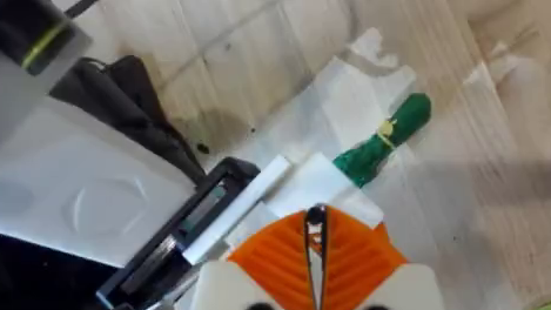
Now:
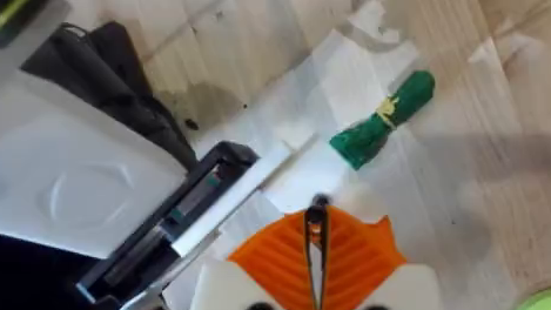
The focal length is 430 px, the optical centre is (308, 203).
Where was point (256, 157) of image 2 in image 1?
[259, 171]
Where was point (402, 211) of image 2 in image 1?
[405, 228]
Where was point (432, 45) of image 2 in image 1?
[428, 69]
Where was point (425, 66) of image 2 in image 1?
[422, 89]
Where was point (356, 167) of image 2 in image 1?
[359, 185]
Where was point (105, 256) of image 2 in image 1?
[122, 265]
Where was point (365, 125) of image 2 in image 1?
[366, 145]
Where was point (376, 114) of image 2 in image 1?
[376, 135]
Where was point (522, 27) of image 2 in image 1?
[512, 50]
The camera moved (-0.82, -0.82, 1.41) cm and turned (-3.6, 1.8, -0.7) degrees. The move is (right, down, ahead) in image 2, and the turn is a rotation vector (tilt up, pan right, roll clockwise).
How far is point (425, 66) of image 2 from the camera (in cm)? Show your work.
In image 1: (422, 89)
Lens distortion: small
Without the rotation = (422, 89) rotated by (3.6, -1.8, 0.7) degrees = (411, 62)
Shift in x = 411 - 425 = -14 px
Pixels from centre = 411 - 308 = 103 px
Depth = (focal length * move right - pixels from centre * move ahead) / shift = (430 * (-0.82) - 103 * 1.41) / (-14) = (-352.6 - 145.23) / (-14) = -497.83 / (-14) = 35.6 cm
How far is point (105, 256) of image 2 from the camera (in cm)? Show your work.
In image 1: (122, 265)
Lens distortion: small
Without the rotation = (122, 265) rotated by (3.6, -1.8, 0.7) degrees = (107, 236)
Shift in y = 236 - 256 = -20 px
Pixels from centre = 236 - 203 = 33 px
Depth = (focal length * move down - pixels from centre * move ahead) / shift = (430 * (-0.82) - 33 * 1.41) / (-20) = (-352.6 - 46.53) / (-20) = -399.13 / (-20) = 20.0 cm
